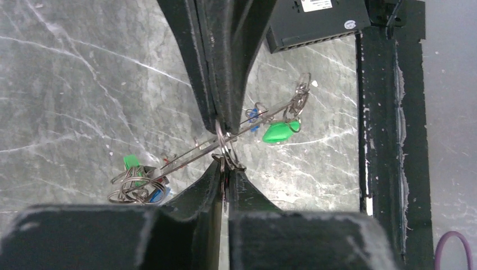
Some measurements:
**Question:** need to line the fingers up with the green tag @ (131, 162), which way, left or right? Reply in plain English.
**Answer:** With the gripper as reference, the green tag @ (131, 162) sits to the left.

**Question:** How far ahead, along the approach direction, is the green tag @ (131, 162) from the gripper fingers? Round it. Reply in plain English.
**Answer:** Along the gripper's pointing direction, the green tag @ (131, 162) lies ahead of the fingertips by 9 cm.

